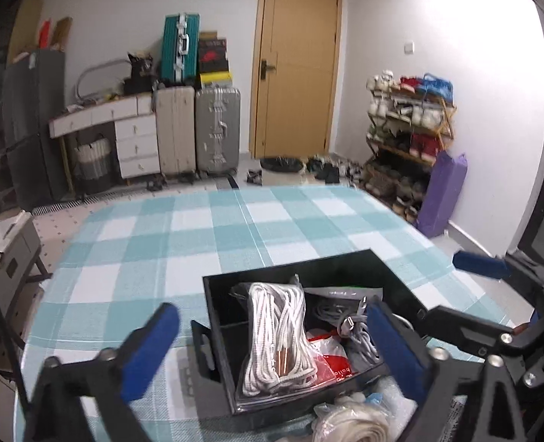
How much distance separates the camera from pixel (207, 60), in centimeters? About 148.5 cm
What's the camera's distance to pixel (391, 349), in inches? About 3.0 in
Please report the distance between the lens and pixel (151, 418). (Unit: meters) About 0.123 m
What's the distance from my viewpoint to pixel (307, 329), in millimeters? About 224 mm
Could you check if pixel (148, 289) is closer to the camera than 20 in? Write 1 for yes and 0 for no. 1
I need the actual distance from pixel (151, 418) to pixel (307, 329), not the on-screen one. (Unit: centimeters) About 17.9 cm
